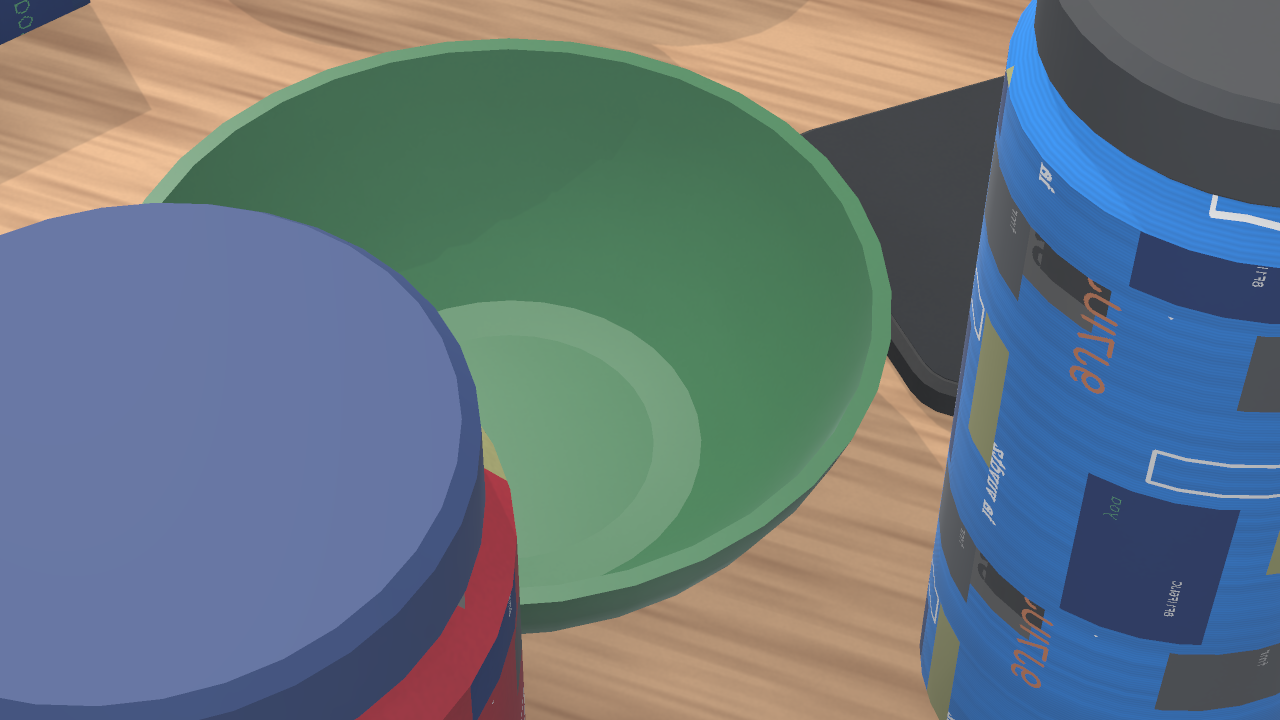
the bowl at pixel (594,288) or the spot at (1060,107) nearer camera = the spot at (1060,107)
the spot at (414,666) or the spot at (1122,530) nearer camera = the spot at (414,666)
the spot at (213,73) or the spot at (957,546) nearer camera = the spot at (957,546)
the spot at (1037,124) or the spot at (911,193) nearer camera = the spot at (1037,124)
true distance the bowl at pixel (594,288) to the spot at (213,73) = 10.2 cm
